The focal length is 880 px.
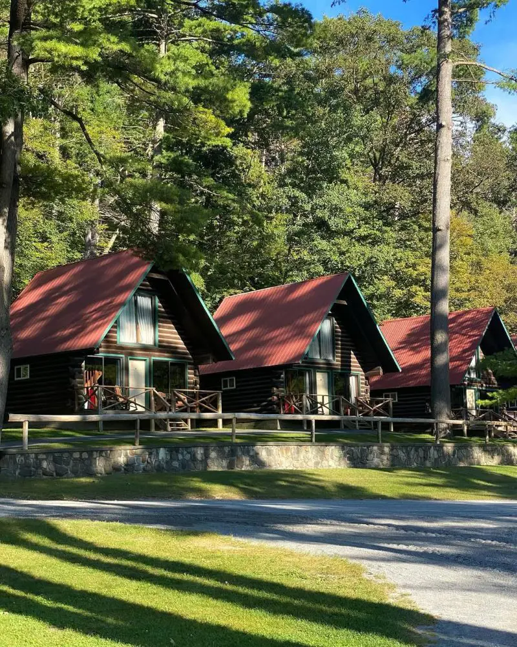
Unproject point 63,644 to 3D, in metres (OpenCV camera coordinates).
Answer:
(-1.62, 2.65, 7.30)

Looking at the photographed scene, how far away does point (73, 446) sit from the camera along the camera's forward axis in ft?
77.6

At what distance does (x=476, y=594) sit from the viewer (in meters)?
9.30

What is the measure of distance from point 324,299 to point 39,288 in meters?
13.1

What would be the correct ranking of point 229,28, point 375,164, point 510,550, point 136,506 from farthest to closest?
point 375,164, point 229,28, point 136,506, point 510,550

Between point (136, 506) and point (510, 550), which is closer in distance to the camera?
point (510, 550)

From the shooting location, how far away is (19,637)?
7438mm

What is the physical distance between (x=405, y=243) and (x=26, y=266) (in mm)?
28209

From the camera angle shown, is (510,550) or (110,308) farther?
(110,308)

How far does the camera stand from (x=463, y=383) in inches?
1900

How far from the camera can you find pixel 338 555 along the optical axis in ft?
37.2

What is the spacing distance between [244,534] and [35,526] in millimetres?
2962

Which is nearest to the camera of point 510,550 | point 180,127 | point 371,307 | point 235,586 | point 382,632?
point 382,632

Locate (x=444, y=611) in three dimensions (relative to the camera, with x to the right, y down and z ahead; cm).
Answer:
(181, 279, 855)

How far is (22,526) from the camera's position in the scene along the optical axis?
12414mm

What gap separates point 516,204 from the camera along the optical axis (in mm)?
77250

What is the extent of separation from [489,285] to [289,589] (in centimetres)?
6086

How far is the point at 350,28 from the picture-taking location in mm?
68312

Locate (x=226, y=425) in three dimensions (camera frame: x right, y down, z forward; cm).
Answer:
(-151, 479, 4144)

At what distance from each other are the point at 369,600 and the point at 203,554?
2762 millimetres

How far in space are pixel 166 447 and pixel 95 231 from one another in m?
29.7

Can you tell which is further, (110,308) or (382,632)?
(110,308)

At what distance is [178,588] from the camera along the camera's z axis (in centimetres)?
923
